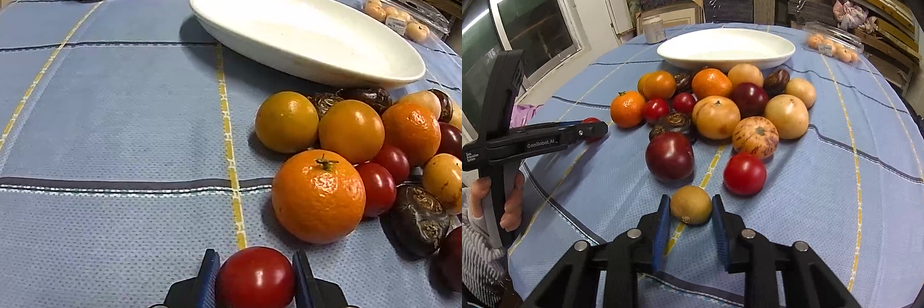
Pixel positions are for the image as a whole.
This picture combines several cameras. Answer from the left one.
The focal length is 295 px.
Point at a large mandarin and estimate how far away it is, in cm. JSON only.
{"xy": [318, 196], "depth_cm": 12.5}
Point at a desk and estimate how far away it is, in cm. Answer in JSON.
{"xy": [88, 126], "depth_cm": 16.4}
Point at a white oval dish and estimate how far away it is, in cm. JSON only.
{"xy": [303, 33], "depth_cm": 30.8}
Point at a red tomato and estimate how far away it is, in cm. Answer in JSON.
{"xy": [255, 285], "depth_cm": 10.0}
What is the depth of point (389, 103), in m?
0.201
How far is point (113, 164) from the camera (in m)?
0.152
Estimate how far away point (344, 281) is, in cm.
13.8
